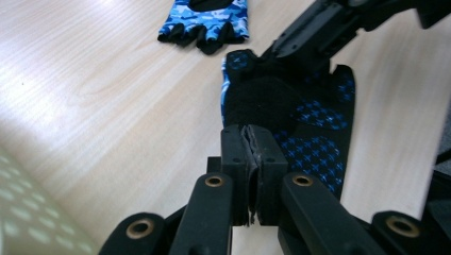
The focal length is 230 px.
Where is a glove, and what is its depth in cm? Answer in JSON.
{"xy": [207, 20], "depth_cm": 23.3}
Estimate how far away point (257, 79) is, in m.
0.142
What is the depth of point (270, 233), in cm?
13.2
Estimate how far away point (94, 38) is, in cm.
25.0
